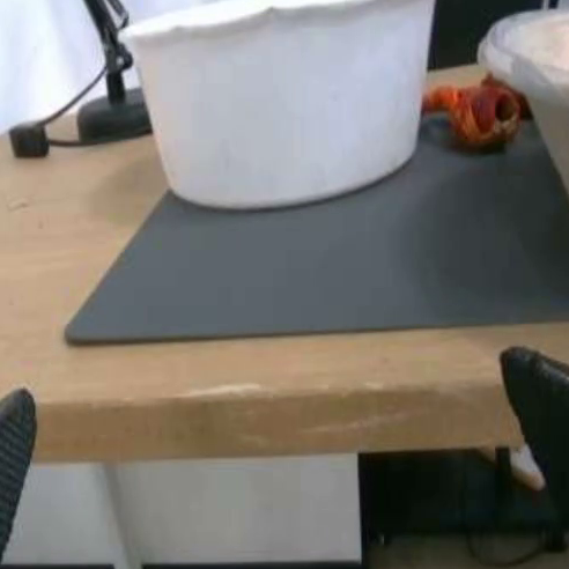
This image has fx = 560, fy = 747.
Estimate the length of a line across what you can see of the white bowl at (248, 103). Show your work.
Actual size ≈ 17.6 cm
Opposite edges: (152, 120), (424, 74)
Size in pixels = √((424 − 152)² + (120 − 74)²) = 276 px
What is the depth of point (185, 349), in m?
0.237
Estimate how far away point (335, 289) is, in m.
0.256
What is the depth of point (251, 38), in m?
0.301
